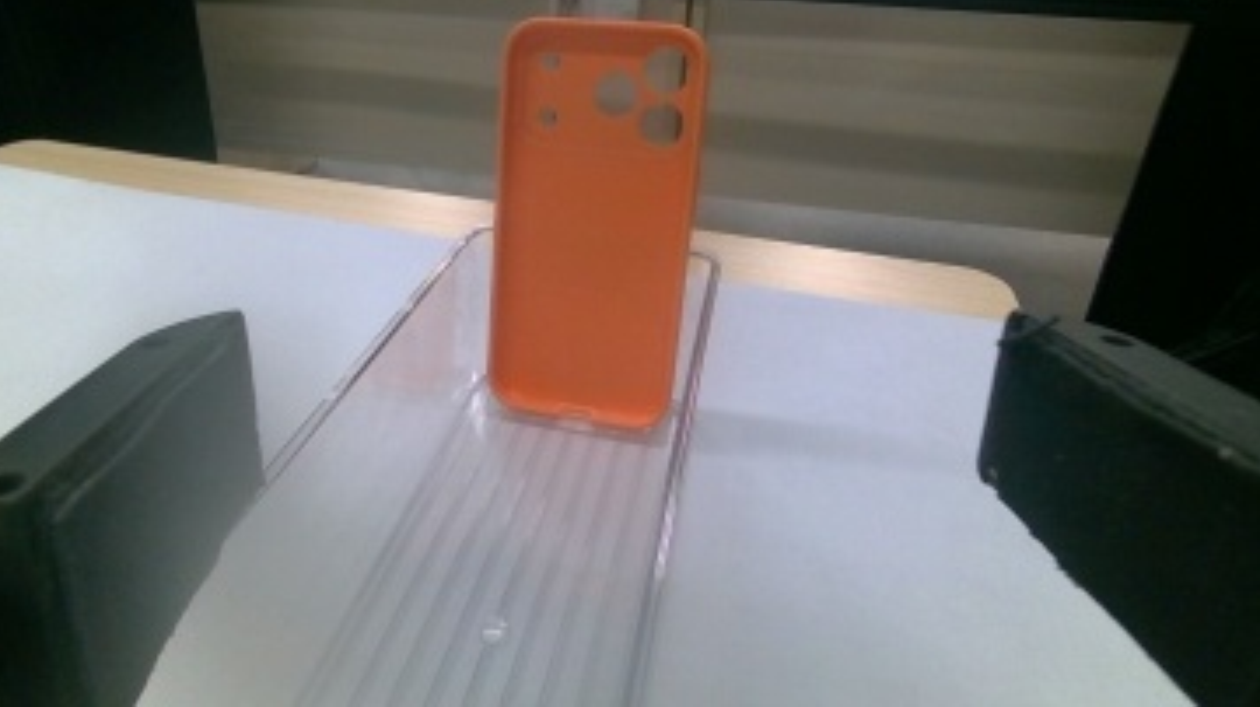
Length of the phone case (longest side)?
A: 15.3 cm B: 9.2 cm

A

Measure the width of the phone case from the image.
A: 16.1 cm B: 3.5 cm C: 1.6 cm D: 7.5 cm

D

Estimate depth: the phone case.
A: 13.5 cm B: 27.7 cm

B

